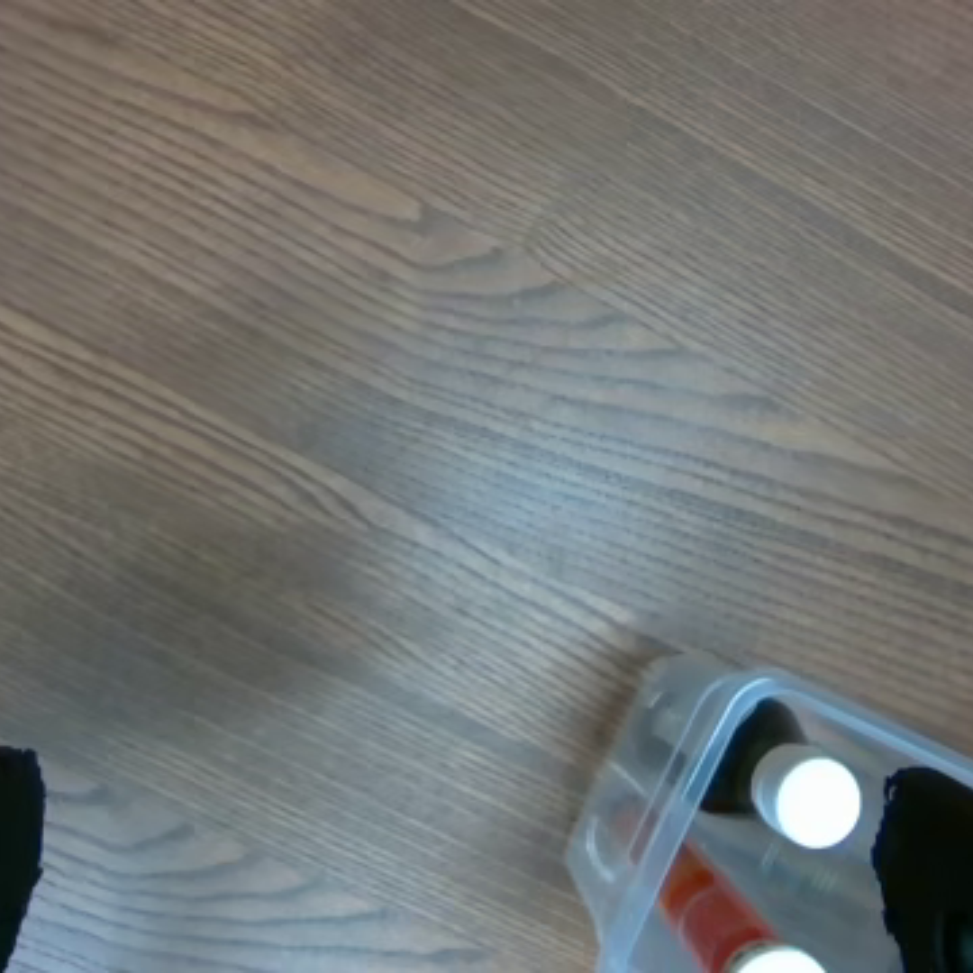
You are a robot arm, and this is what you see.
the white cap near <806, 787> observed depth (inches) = 11
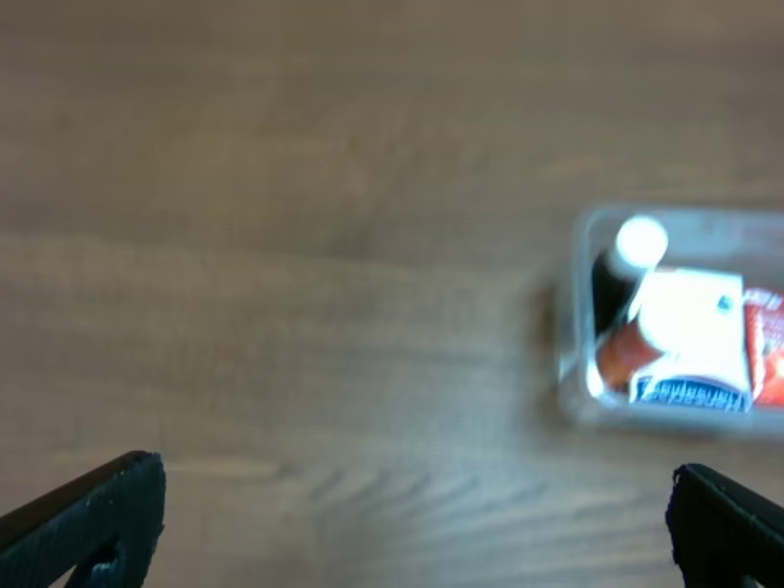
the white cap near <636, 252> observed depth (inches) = 12
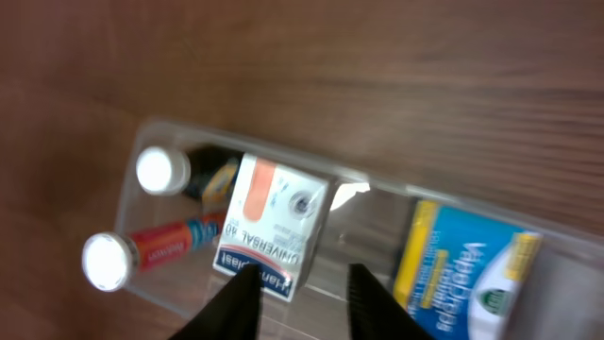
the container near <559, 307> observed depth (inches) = 9
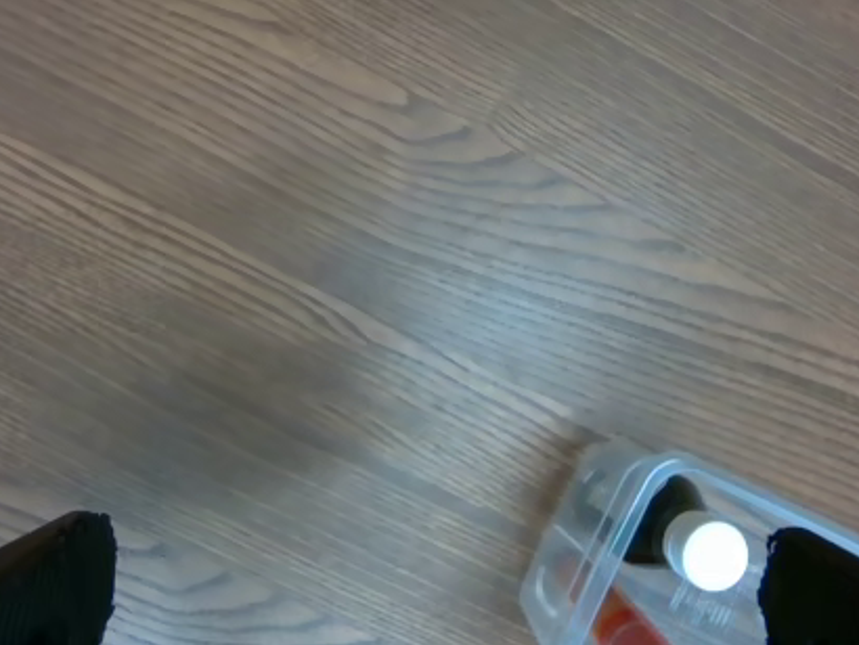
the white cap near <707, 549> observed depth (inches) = 11
